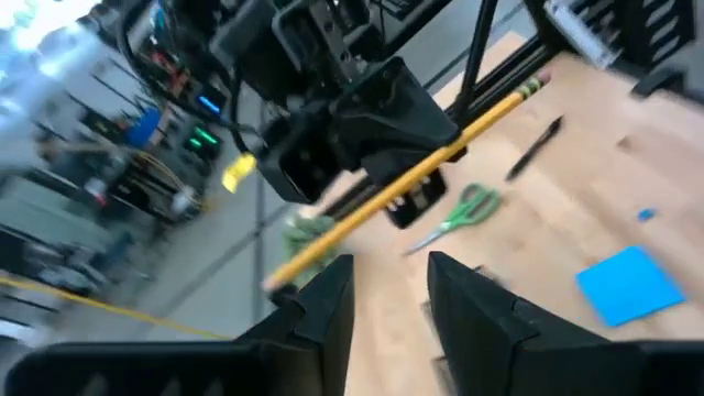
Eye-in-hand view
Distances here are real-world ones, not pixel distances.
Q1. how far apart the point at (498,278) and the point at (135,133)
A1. 16.9 feet

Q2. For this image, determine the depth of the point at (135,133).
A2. 15.0 feet

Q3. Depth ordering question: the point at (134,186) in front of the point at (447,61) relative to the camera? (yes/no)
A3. No

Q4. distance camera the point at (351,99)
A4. 0.7 feet

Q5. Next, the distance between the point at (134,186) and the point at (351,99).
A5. 16.1 feet

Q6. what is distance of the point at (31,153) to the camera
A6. 14.0 feet

